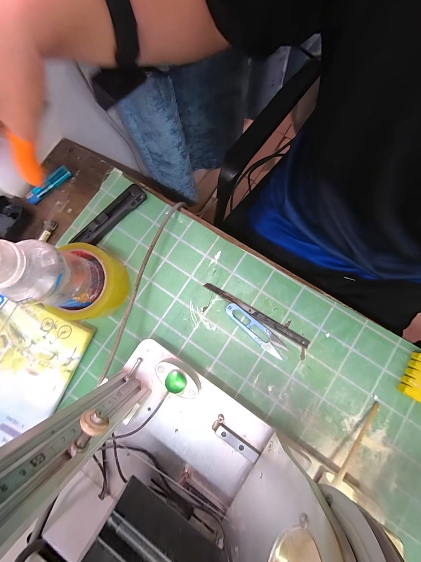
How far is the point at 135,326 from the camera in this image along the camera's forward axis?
0.993 feet

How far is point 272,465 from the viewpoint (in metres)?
0.22

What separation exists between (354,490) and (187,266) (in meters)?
0.34

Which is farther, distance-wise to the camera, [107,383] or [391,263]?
[391,263]

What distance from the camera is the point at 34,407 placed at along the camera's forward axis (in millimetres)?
280

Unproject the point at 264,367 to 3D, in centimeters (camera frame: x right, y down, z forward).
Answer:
(7.5, 11.9, 28.8)

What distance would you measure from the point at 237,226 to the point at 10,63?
1.438 ft

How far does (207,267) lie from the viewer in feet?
1.02

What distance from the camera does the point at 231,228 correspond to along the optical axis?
1.771 feet

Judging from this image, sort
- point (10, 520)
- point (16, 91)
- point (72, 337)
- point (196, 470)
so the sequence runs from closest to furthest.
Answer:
1. point (10, 520)
2. point (16, 91)
3. point (196, 470)
4. point (72, 337)

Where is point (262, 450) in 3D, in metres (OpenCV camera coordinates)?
(0.063, 0.203, 0.250)

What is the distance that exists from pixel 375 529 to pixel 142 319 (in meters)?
0.28

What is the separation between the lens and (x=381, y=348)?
28.9 centimetres

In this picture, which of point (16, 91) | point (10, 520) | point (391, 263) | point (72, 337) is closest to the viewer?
point (10, 520)

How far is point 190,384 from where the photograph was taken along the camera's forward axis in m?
0.25

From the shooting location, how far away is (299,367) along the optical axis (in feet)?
0.94

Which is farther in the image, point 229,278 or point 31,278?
point 229,278

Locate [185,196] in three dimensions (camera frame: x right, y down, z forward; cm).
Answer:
(-7.9, -26.4, 65.5)

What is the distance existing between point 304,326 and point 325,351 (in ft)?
0.14

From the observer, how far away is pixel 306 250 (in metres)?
0.38

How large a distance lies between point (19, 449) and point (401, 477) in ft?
1.35

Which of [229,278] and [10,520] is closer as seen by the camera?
[10,520]

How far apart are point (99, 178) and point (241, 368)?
0.37 metres
